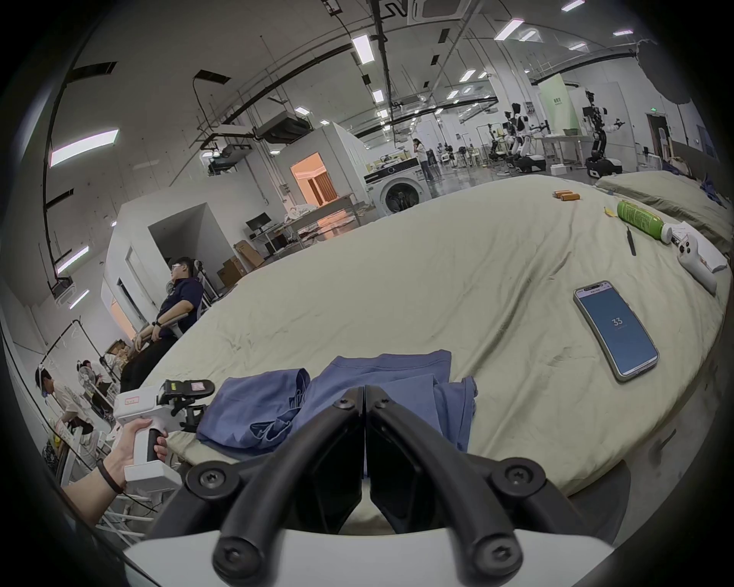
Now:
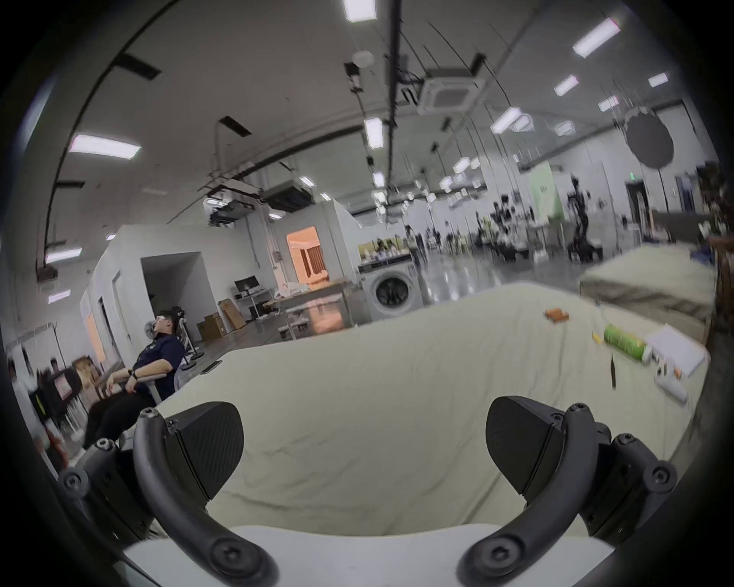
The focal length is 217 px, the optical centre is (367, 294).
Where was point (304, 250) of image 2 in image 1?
[312, 179]
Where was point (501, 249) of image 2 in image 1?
[517, 161]
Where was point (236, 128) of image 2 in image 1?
[214, 78]
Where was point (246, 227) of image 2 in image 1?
[247, 167]
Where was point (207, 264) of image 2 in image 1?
[216, 212]
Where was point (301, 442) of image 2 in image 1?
[300, 320]
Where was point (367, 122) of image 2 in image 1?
[354, 40]
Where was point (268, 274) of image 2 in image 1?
[278, 208]
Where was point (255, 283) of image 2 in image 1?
[266, 220]
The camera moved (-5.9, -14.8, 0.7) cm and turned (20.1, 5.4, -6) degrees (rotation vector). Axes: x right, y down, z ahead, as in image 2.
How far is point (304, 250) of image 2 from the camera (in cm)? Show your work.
Same point in image 1: (312, 179)
Lens distortion: too large to triangulate
Depth ≈ 788.0 cm
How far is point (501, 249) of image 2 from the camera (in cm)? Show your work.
Same point in image 1: (517, 161)
Lens distortion: too large to triangulate
Depth ≈ 435.2 cm
